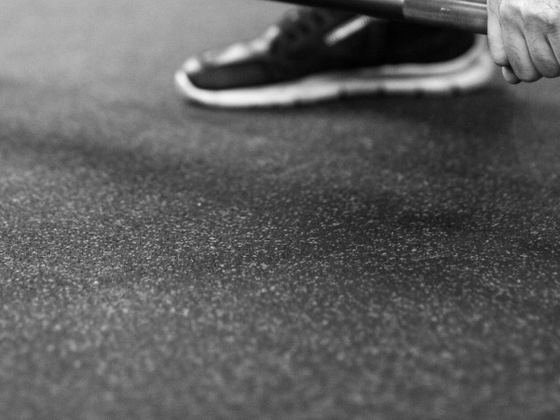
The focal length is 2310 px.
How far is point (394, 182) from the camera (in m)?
1.879
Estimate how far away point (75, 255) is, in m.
1.728
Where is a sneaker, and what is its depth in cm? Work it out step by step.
Position in the image: (337, 60)
Edge pixels: (176, 77), (484, 44)
Size in the image = sqrt((484 - 176)^2 + (77 - 44)^2) = 310 px
Physical size ≈ 28.6 cm
Depth = focal length * physical size / size in the image = 2310 * 28.6 / 310 = 213.1 cm
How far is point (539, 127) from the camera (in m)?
2.015
